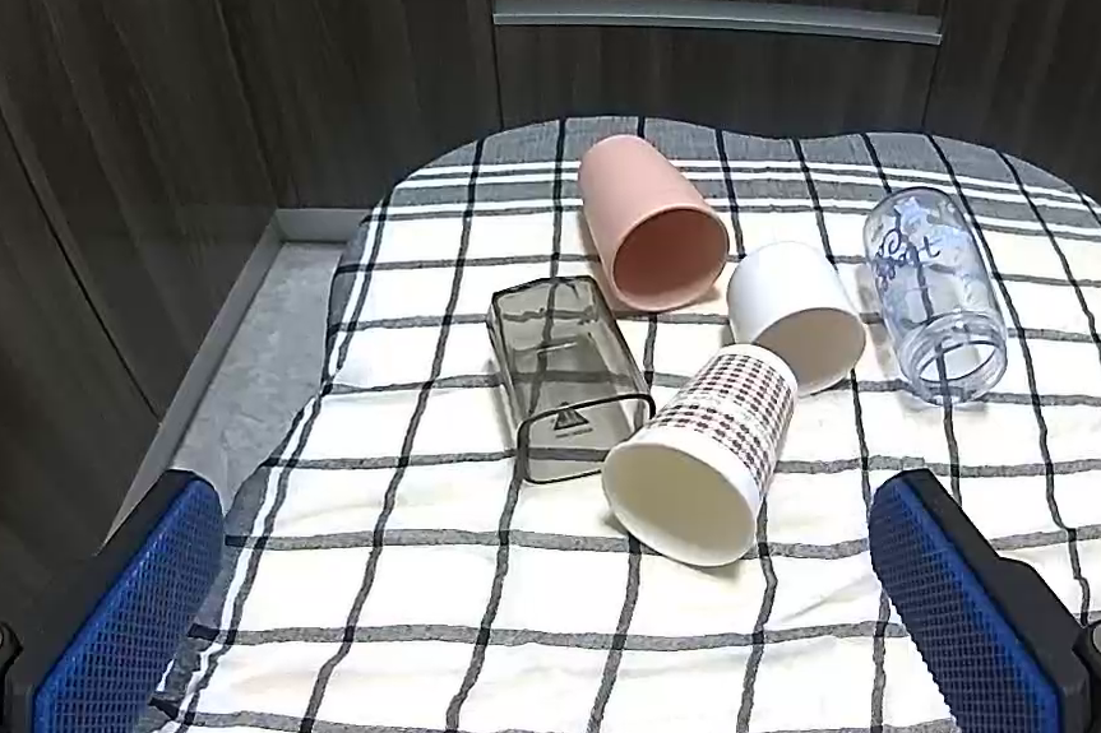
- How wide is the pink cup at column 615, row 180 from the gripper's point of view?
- 67 mm
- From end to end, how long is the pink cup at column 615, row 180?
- 114 mm
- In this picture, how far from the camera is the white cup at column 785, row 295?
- 381 mm
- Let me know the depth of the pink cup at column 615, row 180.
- 466 mm
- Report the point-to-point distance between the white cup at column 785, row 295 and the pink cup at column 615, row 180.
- 133 mm
